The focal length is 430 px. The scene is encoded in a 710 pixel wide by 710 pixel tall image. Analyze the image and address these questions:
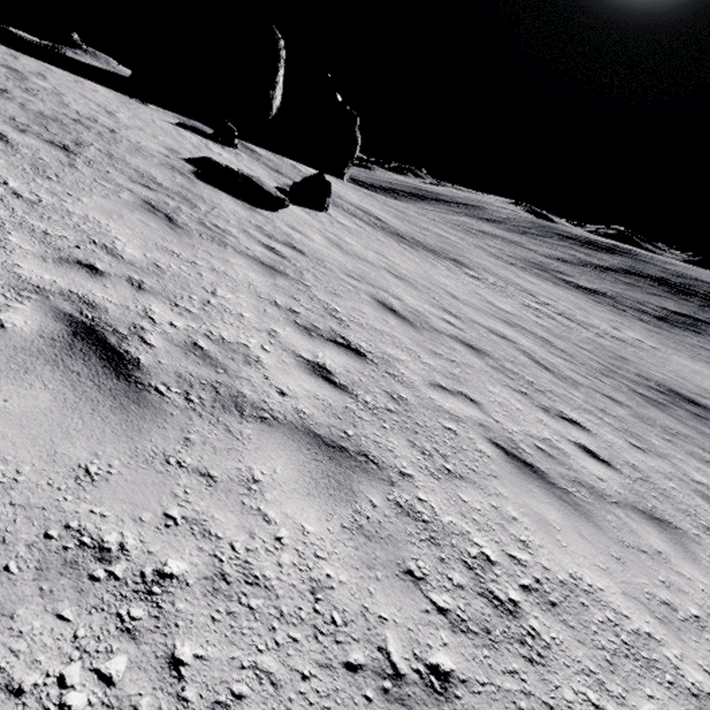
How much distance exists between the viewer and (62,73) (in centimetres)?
1497

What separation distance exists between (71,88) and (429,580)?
17.1 metres

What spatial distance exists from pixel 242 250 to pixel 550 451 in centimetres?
516

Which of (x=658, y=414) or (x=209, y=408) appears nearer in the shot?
(x=209, y=408)

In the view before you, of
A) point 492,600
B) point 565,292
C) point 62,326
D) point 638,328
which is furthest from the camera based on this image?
point 565,292

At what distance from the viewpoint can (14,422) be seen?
202cm

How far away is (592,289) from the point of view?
34.4 m

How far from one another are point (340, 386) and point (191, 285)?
1.95m

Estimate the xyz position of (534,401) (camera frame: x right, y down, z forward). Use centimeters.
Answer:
(286, 74, 711)

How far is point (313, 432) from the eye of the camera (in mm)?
3245

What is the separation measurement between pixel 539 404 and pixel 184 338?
226 inches

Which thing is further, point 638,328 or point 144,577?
point 638,328

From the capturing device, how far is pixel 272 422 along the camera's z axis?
3.08m

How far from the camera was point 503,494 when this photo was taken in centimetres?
390

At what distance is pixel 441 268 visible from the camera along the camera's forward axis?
19152 mm

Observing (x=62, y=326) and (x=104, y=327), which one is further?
(x=104, y=327)

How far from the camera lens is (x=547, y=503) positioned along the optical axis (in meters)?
4.19

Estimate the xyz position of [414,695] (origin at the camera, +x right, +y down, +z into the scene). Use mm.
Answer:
(253, 1471, 1885)

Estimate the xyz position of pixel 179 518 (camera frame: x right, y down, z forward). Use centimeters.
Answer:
(-85, 79, 204)

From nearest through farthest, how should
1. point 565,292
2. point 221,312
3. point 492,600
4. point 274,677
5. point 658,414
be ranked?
point 274,677 → point 492,600 → point 221,312 → point 658,414 → point 565,292

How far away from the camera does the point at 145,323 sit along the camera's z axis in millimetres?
3400

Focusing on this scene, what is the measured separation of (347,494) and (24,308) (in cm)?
252

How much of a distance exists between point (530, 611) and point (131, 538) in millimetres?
2371
